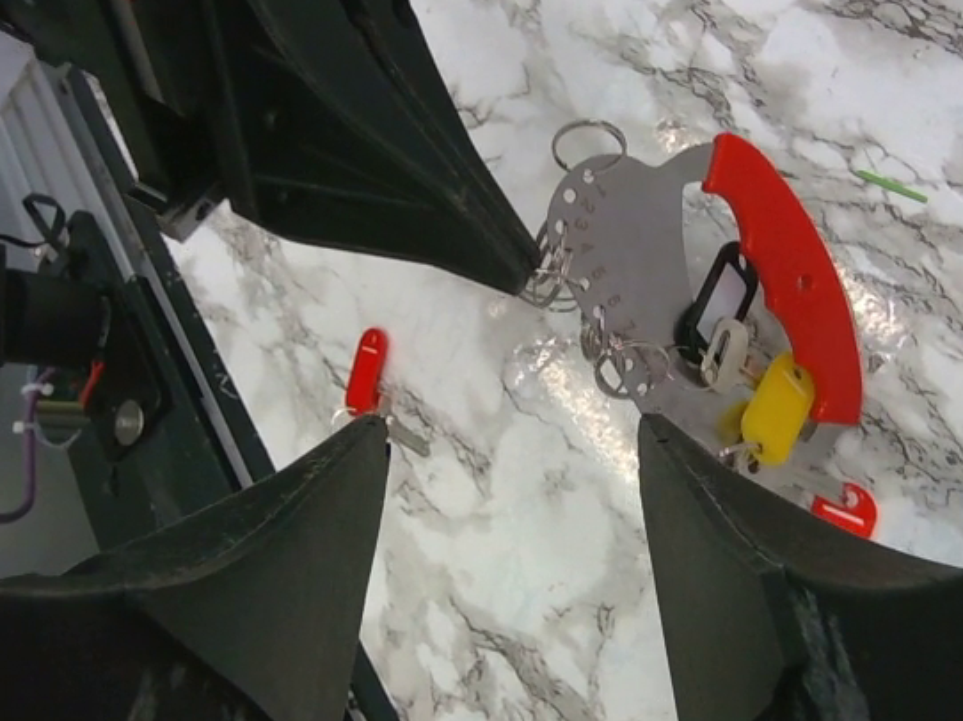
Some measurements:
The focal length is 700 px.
If this image were displayed mirrored, would the yellow-headed key at <775, 414> show up on the right or left half?
Answer:
Left.
If the gripper pushed the yellow-headed key at <775, 414> sideways away from itself, which way would the yellow-headed key at <775, 414> slide, left or right, from the camera's view?
Answer:
Right.
Using top-left origin pixel coordinates, which of the red curved handle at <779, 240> or the yellow-headed key at <775, 414> has the maximum vertical coordinate?
Answer:
The yellow-headed key.
Which way should the gripper move sideways to bump into the red curved handle, left or right, from the camera's view?
Answer:
Right.
